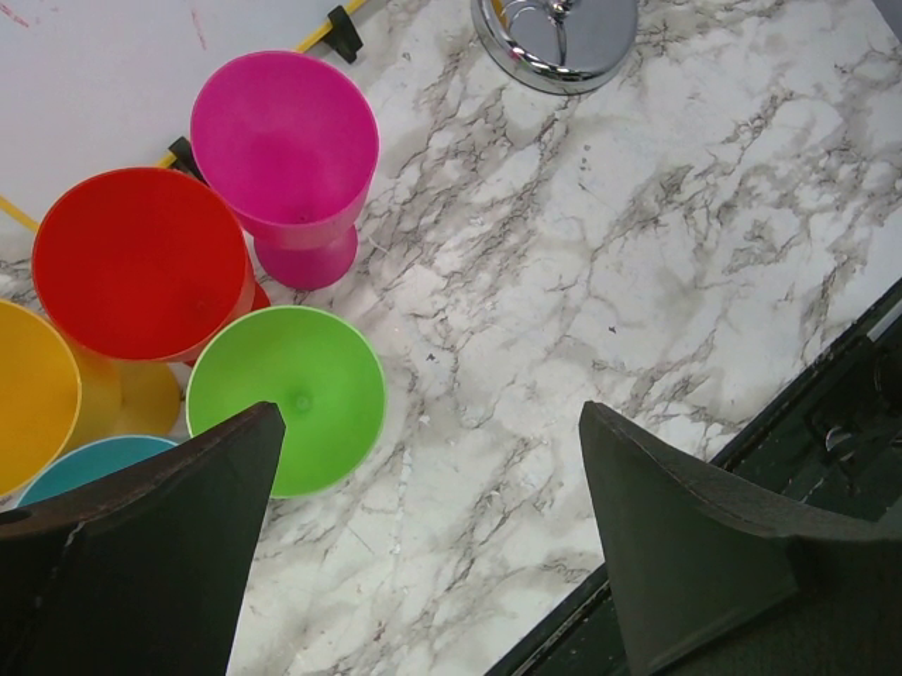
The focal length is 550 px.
Question: Is the cyan cup at (89, 464) or the magenta cup at (283, 127) located farther from the gripper's fingertips?
Answer: magenta cup

Question: To put the red cup at (143, 268) at the cyan cup at (89, 464), which way in the frame must it move? Answer with up or down.
Answer: down

Question: Keeping the magenta cup at (283, 127) where it is, which way must the red cup at (143, 268) be moved to reach it, right or left?
Answer: right

Question: If the gripper travels 30 cm the way it's pointing, do its fingertips stop short of the point level with the red cup at (143, 268)? (yes/no)
Answer: no

